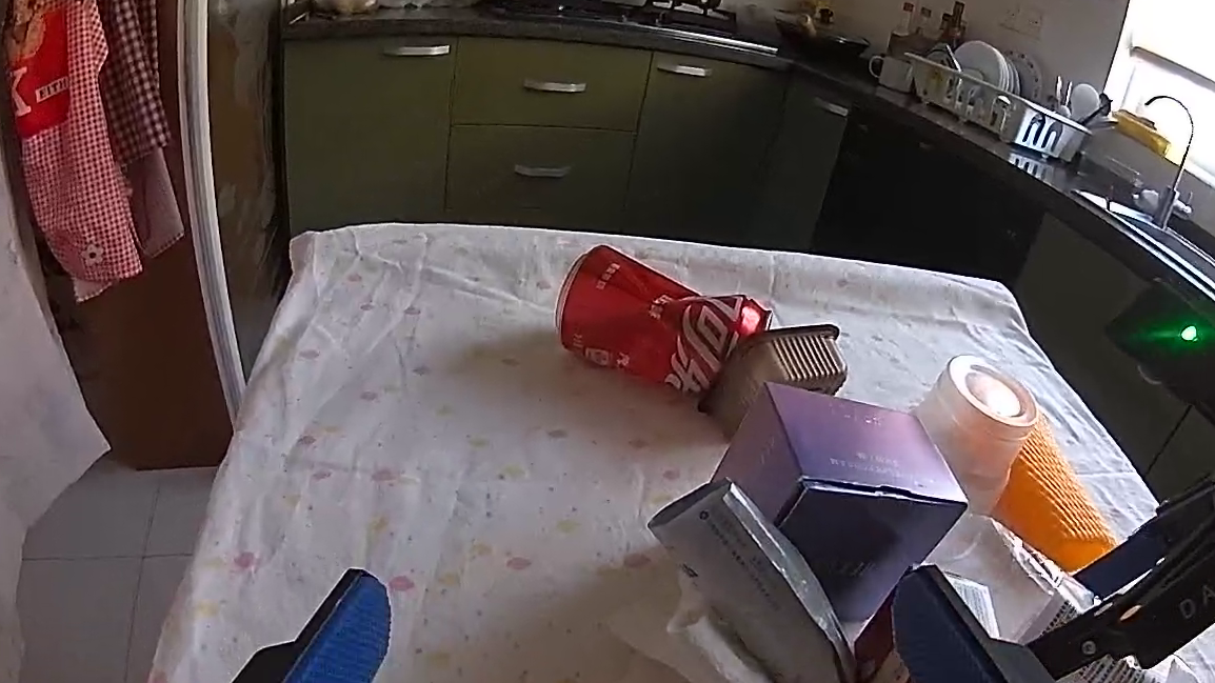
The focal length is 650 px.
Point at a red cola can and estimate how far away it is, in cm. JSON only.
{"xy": [624, 316], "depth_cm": 33.8}
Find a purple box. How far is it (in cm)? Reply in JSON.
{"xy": [847, 477], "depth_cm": 20.5}
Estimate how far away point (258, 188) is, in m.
1.13
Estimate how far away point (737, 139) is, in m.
1.60
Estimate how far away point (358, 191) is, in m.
1.38
